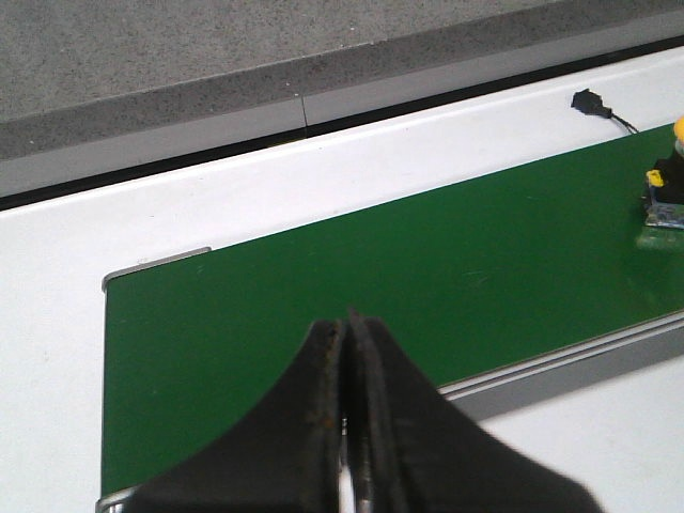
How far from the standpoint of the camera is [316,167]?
0.535m

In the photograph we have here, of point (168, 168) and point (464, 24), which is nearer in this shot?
point (464, 24)

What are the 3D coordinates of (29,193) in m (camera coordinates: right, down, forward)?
(-0.321, -0.040, 0.541)

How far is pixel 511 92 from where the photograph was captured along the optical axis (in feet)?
1.909

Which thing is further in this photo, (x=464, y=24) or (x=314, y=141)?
(x=314, y=141)

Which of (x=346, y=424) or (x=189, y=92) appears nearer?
(x=346, y=424)

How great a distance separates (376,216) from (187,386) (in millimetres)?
174

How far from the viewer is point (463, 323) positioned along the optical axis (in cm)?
32.4

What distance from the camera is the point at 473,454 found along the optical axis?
2.56 inches

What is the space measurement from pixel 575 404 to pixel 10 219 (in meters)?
0.531

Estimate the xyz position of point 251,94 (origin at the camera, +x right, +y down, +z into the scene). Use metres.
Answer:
(-0.089, -0.134, 0.510)

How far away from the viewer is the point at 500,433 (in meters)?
0.344

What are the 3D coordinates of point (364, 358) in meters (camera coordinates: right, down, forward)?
(0.004, 0.023, 0.097)

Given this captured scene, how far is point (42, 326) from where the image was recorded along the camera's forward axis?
43.5 cm

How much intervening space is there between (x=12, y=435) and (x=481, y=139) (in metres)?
0.474

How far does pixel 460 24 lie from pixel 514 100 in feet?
0.371

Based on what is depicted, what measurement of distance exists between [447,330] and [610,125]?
1.096 feet

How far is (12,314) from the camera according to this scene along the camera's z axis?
0.445m

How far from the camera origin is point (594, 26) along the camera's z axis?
0.554 m

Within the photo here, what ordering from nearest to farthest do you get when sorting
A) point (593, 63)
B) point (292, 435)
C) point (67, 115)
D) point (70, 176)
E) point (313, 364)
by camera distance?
point (292, 435) → point (313, 364) → point (67, 115) → point (70, 176) → point (593, 63)

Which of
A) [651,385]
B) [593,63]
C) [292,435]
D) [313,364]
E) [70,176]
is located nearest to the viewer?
[292,435]

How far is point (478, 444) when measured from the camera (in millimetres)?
68

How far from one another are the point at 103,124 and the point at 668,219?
0.474 m
